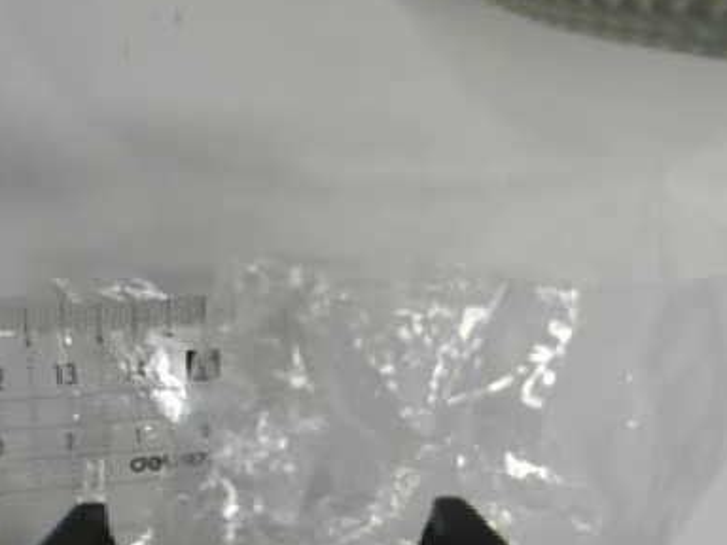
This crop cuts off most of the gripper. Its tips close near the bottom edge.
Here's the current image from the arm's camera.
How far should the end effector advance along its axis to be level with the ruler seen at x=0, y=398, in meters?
0.019 meters
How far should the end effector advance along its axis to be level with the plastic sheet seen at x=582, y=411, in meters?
0.065 meters
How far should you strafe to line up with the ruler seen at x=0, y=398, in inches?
1.5 inches left
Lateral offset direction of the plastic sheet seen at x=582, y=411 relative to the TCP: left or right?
Right
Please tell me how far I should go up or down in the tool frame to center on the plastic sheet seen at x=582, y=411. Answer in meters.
0.020 meters down
